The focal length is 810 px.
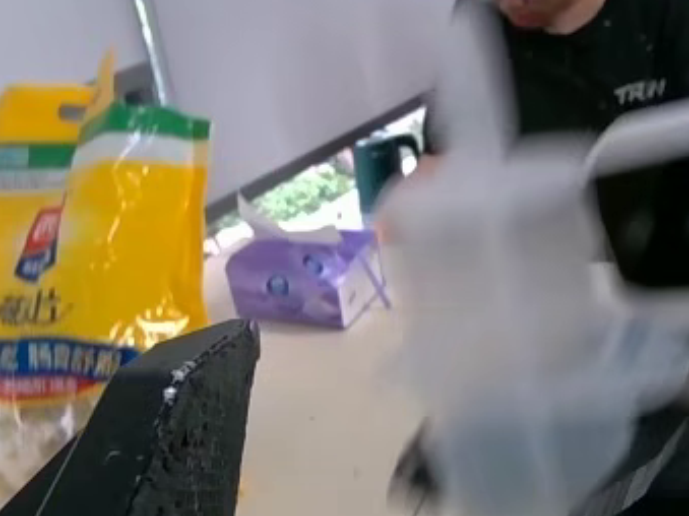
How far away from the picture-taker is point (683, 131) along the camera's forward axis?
0.650 ft

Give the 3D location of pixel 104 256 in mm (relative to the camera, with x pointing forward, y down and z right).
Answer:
(520, 0, -151)

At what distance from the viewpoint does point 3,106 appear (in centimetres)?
59.3

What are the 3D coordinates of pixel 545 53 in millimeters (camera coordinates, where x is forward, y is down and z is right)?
(1152, -295, 292)

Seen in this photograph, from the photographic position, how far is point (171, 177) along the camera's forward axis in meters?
0.532

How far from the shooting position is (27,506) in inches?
2.60

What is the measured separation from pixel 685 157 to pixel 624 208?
2.1cm

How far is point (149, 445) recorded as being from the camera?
69mm

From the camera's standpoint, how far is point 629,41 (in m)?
1.102

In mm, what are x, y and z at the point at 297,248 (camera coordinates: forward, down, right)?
(732, -7, -41)

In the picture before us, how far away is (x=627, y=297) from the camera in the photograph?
0.214 m

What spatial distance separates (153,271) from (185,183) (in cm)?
6.1

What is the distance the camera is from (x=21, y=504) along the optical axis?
2.61 inches

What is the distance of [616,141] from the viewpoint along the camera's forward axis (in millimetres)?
212
